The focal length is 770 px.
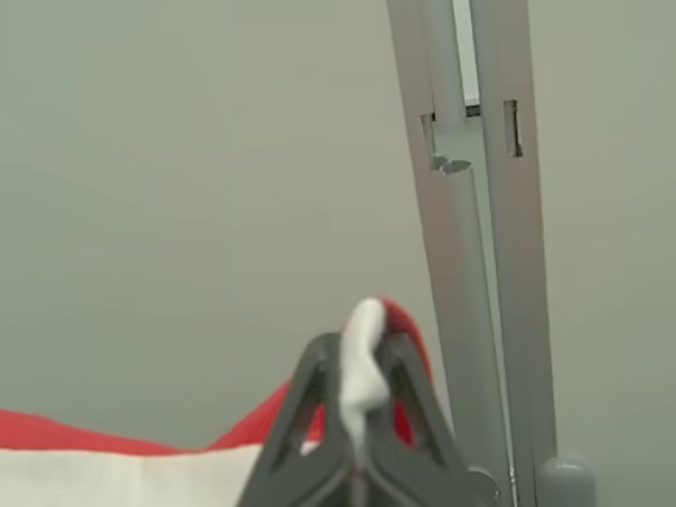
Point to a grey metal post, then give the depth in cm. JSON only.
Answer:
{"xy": [442, 52], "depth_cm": 46.0}

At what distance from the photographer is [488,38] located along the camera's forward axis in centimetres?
45.2

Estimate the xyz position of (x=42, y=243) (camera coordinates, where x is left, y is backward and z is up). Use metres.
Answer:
(0.223, -0.582, 0.007)

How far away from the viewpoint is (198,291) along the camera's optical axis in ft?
1.848

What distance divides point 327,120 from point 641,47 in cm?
18.6

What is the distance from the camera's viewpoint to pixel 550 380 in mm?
525

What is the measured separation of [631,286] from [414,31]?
0.208 metres

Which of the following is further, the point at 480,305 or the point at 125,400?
the point at 125,400

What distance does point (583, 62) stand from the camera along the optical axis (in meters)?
0.444

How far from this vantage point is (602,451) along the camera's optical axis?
536 millimetres

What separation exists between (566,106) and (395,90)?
0.101 meters

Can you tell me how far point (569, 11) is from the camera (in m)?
0.435

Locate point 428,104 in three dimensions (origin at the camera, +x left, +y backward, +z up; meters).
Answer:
(-0.056, -0.471, 0.089)

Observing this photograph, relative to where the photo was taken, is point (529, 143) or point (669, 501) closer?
point (529, 143)

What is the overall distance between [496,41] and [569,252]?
0.138 metres

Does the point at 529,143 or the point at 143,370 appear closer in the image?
the point at 529,143

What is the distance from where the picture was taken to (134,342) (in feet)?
1.959

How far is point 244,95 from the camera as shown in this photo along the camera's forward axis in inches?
19.53
